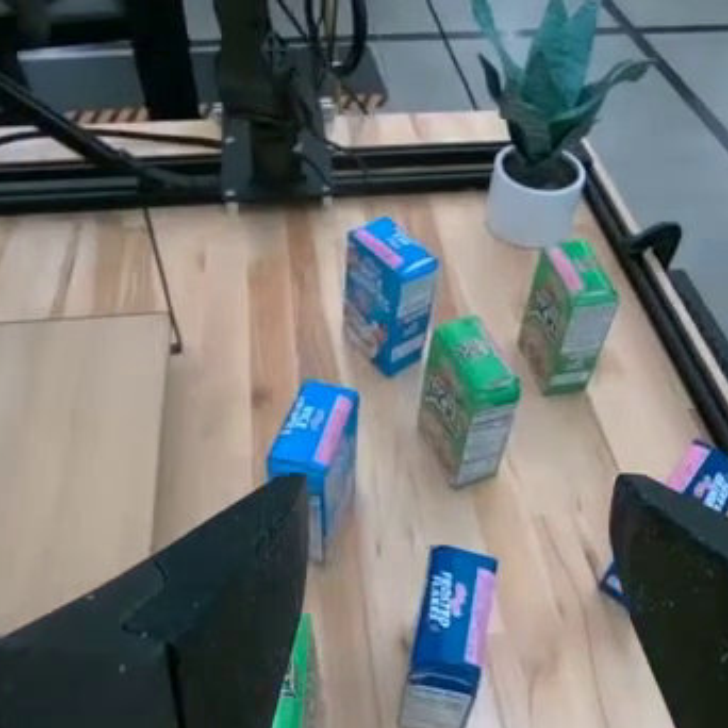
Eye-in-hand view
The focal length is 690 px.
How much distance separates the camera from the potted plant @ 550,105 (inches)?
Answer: It's roughly 27.6 in from the lens.
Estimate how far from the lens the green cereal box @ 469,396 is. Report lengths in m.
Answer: 0.493 m.
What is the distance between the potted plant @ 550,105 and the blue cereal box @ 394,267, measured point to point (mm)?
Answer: It comes to 283 mm.
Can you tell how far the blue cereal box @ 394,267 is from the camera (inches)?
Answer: 22.1 in, roughly.
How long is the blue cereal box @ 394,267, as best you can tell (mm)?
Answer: It's 138 mm long.
